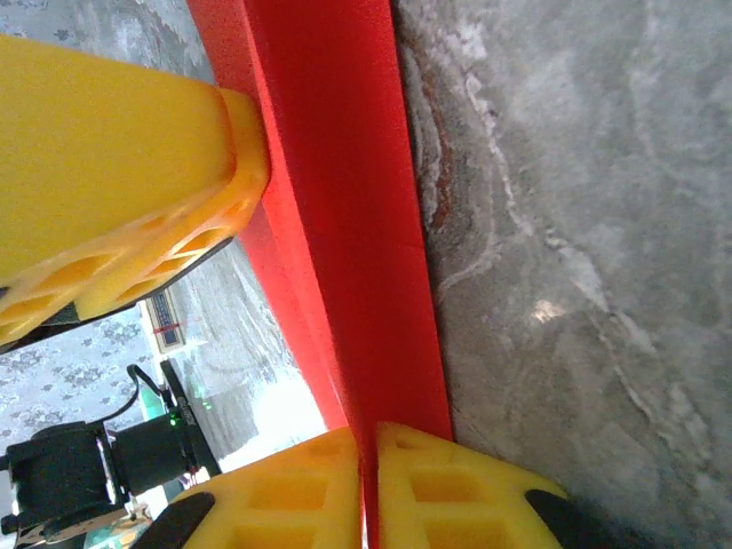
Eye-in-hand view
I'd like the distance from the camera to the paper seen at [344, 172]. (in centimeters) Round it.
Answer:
8 cm
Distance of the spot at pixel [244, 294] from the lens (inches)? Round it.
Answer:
7 in
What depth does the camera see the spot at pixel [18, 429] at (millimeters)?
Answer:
649 mm
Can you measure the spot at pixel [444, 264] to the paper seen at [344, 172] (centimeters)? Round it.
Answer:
2 cm
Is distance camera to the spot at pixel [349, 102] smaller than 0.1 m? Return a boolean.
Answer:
true
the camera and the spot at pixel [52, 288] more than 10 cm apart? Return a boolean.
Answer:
false
